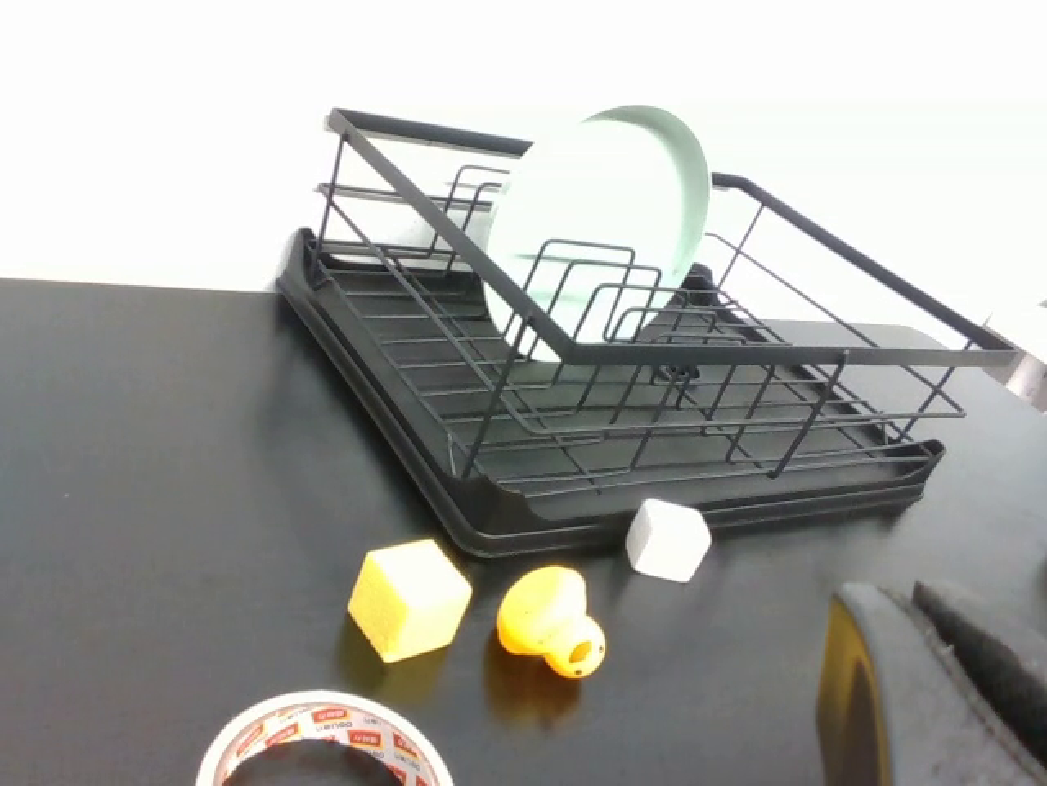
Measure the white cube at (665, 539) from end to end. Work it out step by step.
Physical size ≈ 4.5 cm
Endpoints: (628, 530), (707, 551)
Size in the image = √((707 − 628)² + (551 − 530)²) = 82 px
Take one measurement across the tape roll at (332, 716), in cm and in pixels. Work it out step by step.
Physical size ≈ 7.6 cm
Endpoints: (216, 738), (424, 738)
Size in the image = 424 − 216 = 208 px
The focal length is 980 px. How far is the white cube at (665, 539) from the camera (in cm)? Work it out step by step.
Distance from the camera = focal length × physical size ÷ size in the image = 980 × 4.5 ÷ 82 = 53.8 cm
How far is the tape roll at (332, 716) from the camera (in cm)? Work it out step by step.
Distance from the camera = focal length × physical size ÷ size in the image = 980 × 7.6 ÷ 208 = 35.8 cm
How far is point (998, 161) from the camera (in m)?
1.130
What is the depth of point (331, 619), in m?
0.448
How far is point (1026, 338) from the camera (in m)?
1.395
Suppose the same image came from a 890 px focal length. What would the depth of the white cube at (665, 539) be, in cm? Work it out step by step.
Distance from the camera = focal length × physical size ÷ size in the image = 890 × 4.5 ÷ 82 = 48.8 cm
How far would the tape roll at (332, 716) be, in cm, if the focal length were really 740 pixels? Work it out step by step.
Distance from the camera = focal length × physical size ÷ size in the image = 740 × 7.6 ÷ 208 = 27.0 cm
